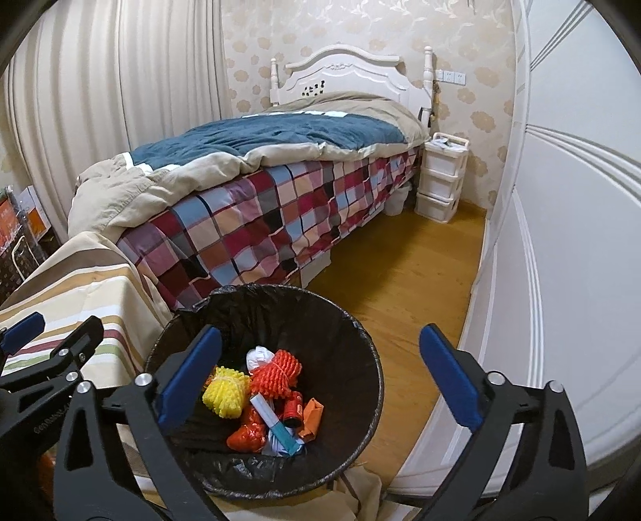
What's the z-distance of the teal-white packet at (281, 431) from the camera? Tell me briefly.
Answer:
Depth: 245 millimetres.
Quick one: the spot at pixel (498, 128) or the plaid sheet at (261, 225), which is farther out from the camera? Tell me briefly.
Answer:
the spot at pixel (498, 128)
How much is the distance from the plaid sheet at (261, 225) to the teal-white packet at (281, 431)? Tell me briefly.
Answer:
roughly 488 millimetres
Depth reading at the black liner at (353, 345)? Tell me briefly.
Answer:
Roughly 270 millimetres from the viewpoint.
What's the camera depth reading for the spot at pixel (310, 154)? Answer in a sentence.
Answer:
Its depth is about 665 millimetres.
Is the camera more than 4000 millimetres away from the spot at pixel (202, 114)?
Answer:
no
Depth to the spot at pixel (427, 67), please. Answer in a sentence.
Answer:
Its depth is about 1241 millimetres.
